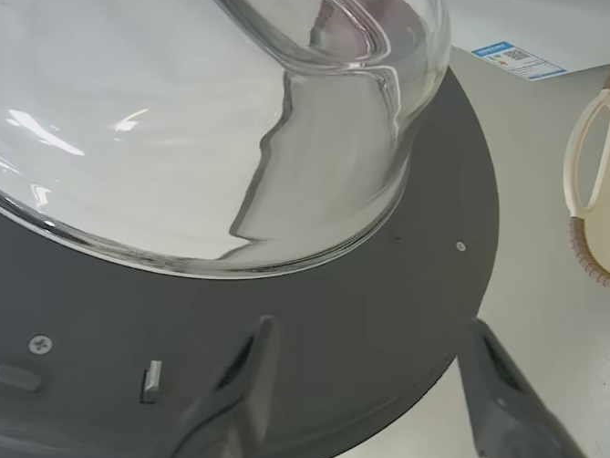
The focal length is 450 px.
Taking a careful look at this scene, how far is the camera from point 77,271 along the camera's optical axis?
0.666 feet

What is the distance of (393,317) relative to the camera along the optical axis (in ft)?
0.774

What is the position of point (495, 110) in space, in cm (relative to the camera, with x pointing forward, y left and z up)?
(78.7, -34.6, 21.3)

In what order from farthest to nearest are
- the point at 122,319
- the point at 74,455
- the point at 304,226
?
the point at 304,226 > the point at 122,319 > the point at 74,455

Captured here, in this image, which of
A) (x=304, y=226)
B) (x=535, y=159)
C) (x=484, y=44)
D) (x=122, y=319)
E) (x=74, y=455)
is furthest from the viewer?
(x=535, y=159)

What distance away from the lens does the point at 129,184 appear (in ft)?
0.689

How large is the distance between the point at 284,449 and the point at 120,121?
0.159 metres

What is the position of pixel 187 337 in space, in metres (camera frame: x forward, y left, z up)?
(0.202, 0.051, -0.048)

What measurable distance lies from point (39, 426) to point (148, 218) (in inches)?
3.66

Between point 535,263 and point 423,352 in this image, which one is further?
point 535,263

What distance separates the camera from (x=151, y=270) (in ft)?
0.704

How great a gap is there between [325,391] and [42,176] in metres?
0.156

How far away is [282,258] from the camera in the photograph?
23.1 centimetres

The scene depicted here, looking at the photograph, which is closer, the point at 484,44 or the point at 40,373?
the point at 40,373

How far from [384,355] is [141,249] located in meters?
0.126

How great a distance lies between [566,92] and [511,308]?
333 millimetres

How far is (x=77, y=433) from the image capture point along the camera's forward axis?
16.8cm

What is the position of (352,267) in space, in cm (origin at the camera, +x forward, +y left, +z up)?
(24.6, -2.7, -2.2)

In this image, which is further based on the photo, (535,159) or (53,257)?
(535,159)

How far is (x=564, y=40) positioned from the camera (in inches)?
18.90

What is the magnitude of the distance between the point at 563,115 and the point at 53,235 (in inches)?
26.27

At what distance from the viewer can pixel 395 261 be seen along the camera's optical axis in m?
0.258

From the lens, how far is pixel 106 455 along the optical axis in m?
0.168
